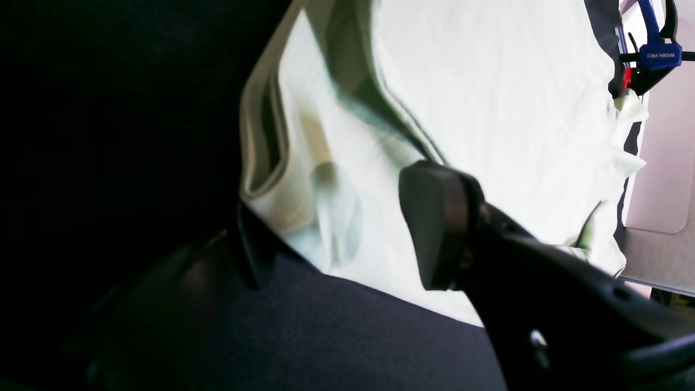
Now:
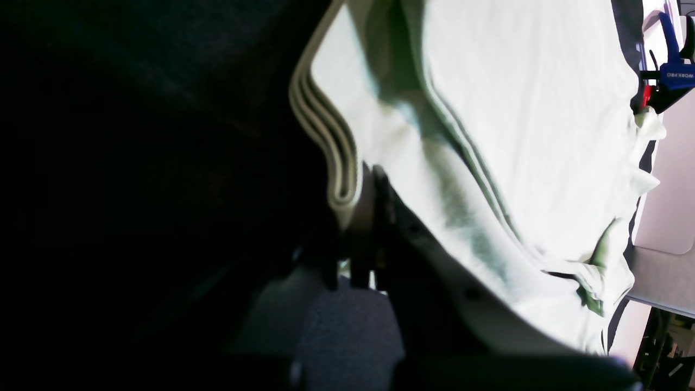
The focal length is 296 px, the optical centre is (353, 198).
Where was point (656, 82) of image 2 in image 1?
[636, 64]
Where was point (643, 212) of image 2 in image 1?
[632, 193]
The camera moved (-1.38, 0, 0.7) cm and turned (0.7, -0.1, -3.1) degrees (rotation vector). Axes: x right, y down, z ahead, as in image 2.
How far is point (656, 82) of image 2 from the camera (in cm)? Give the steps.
Match in image 1: (636, 64)
Lens distortion: too large to triangulate
Depth ≈ 42.0 cm
